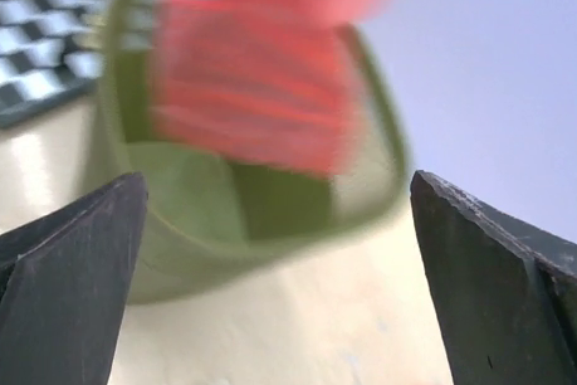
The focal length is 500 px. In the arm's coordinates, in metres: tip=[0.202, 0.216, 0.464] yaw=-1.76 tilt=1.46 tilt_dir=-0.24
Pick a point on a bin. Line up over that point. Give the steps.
Bin: at (210, 253)
Where the gripper would land: (85, 359)
Offset right in the image ≈ 0.036 m
Offset up in the image ≈ 0.034 m
Image right, in the arm's axes = (cos(yaw), sin(yaw)) = (cos(-1.76), sin(-1.76)) = (-0.188, -0.982)
Image up, in the arm's axes = (-sin(yaw), cos(yaw)) = (0.982, -0.188)
Move = offset right × image right + offset up × image up = 0.036 × (-0.188, -0.982) + 0.034 × (0.982, -0.188) = (0.027, -0.042) m
Goal = tip + move = (0.202, 0.216) + (0.027, -0.042) = (0.229, 0.174) m
Length of the move = √(0.027² + (-0.042)²) = 0.050 m
Lined up before the move (within 0.02 m)? 0.050 ≥ 0.02, so no
